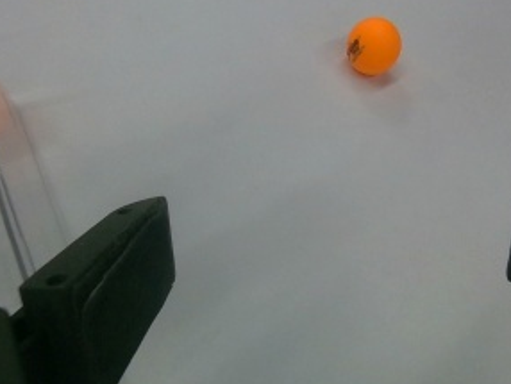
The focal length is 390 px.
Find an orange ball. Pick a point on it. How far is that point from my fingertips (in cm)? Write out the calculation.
Where the fingertips would meet: at (335, 215), depth ≈ 11.4 cm
Orange ball: at (374, 41), depth ≈ 26.9 cm
Ahead = object depth - fingertip depth = 26.9 - 11.4 = 15.5 cm
Right of the fingertips ≈ 4.0 cm
Down from the fingertips ≈ -11.0 cm
Straight-line distance = √(ahead² + right² + down²) = √(15.5² + 4.0² + (-11.0)²) = 19.4 cm
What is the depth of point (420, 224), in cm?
23.5
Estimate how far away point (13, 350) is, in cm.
5.3
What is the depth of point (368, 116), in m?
0.275
